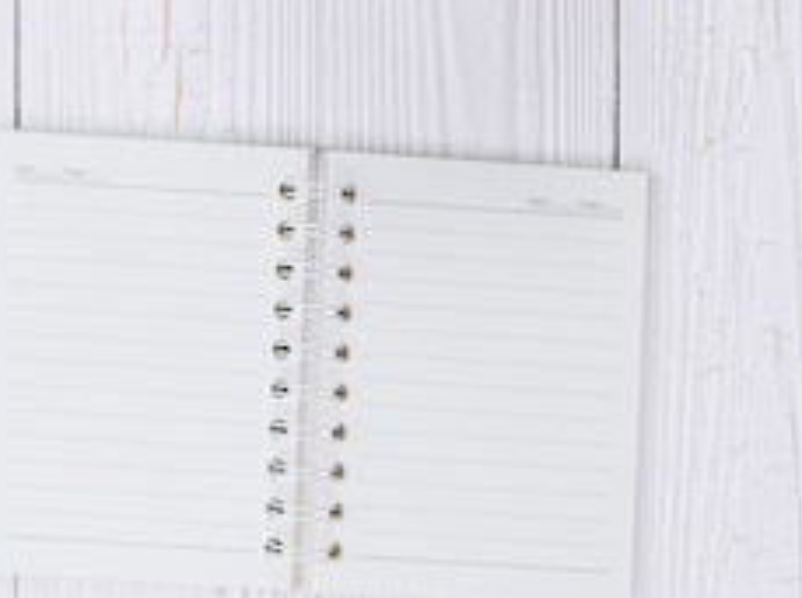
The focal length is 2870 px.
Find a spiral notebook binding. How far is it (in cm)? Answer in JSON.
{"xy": [309, 375], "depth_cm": 79.2}
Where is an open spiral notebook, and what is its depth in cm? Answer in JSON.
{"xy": [309, 372], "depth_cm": 79.2}
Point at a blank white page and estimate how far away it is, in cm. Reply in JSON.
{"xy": [488, 382], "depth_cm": 79.1}
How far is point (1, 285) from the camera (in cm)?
79.3
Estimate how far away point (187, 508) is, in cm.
79.5
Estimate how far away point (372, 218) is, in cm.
79.1
